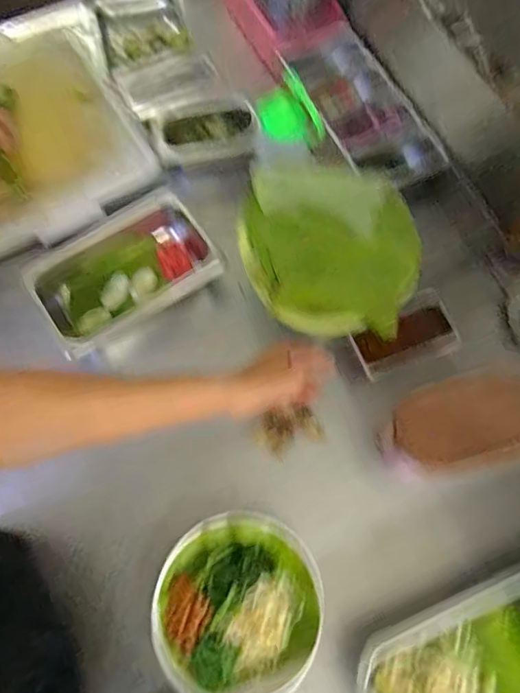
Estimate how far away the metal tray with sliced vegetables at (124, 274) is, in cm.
68.9
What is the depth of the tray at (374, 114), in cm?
72.4
